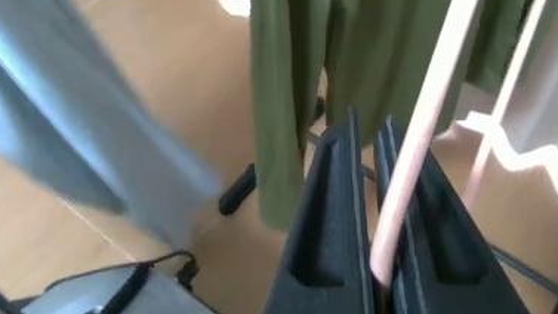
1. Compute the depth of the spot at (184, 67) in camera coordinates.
123.0cm
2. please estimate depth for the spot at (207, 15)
130.7cm
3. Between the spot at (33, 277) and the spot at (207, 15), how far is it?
74.7cm
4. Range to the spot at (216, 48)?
125.1cm
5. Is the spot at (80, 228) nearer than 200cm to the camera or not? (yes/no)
yes
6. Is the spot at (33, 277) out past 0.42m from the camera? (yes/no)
yes
